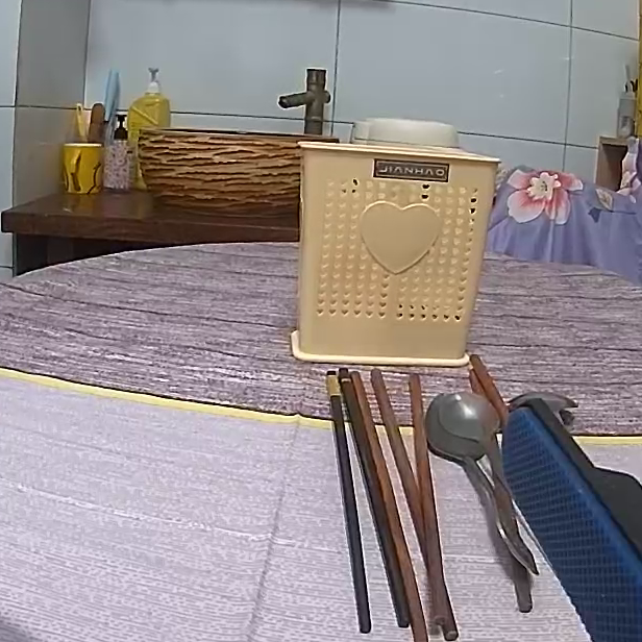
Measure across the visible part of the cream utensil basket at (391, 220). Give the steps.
Real size: about 13.3 cm
Edges: (300, 251), (482, 261)
Size in the image = sqrt((482 - 300)^2 + (261 - 251)^2) = 182 px
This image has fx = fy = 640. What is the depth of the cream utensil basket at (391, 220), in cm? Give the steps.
Depth = focal length * real size / size in the image = 640 * 13.3 / 182 = 46.8 cm
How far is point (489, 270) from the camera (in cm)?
75.2
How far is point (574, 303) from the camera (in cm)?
61.7
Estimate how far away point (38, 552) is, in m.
0.224
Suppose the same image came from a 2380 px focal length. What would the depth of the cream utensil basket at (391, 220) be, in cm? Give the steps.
Depth = focal length * real size / size in the image = 2380 * 13.3 / 182 = 173.9 cm
